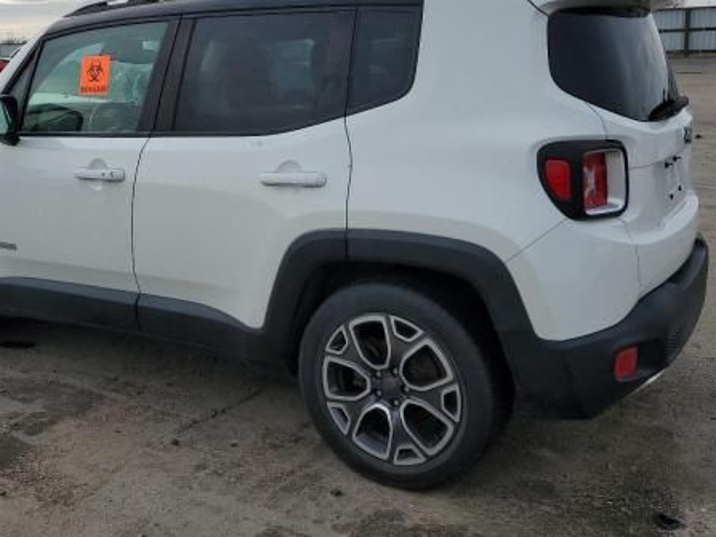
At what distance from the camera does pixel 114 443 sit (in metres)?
3.66

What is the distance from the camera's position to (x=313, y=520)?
3097 mm

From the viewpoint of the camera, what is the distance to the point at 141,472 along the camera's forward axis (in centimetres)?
342

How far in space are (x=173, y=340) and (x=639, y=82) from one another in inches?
83.2

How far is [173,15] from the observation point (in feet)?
11.9

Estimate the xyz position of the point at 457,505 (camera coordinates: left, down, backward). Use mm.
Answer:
(-350, 842, -3203)

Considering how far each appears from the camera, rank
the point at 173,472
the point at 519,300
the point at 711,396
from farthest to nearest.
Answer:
the point at 711,396
the point at 173,472
the point at 519,300

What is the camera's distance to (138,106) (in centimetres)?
368

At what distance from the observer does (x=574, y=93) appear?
9.59 feet

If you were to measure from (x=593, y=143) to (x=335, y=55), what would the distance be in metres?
0.99

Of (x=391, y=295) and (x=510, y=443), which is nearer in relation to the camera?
(x=391, y=295)

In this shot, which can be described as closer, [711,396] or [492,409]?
[492,409]

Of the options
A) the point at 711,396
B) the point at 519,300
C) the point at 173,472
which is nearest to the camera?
the point at 519,300

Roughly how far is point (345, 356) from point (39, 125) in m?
1.88

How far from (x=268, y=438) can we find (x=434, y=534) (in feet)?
3.16

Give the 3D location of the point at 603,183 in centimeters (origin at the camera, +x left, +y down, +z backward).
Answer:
(-79, -28, -290)

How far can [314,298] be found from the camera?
3.37 m

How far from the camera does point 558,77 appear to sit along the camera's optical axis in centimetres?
292

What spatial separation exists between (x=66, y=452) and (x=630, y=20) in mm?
2789

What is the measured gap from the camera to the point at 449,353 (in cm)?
305

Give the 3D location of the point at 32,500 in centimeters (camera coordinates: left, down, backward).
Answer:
(119, 85, -319)

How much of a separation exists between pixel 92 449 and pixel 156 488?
46 cm
